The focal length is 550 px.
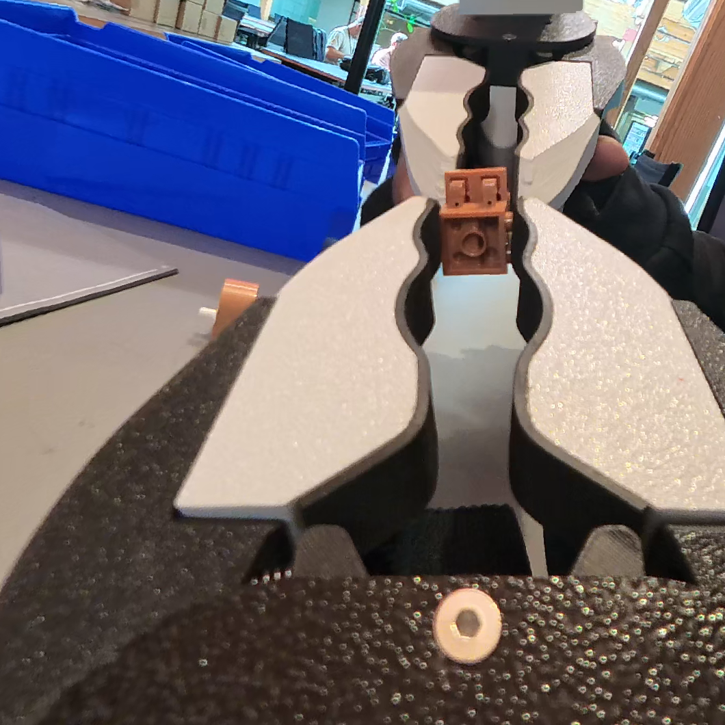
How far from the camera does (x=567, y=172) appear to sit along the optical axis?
154 millimetres

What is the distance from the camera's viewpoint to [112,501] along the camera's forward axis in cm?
7.5

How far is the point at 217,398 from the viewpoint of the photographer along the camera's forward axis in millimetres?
83

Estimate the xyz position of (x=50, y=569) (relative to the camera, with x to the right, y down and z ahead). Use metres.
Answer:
(-0.030, 0.019, 0.070)

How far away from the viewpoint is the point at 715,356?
2.93 inches

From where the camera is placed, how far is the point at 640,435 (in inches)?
2.68

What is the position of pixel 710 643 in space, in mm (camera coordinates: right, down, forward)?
(31, 24, 49)

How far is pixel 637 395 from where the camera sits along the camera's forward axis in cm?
7.2

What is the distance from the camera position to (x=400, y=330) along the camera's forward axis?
8.8 cm

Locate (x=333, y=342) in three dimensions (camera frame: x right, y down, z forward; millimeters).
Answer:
(-3, -4, 88)

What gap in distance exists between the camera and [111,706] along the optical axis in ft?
0.184

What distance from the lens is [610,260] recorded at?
3.68 inches
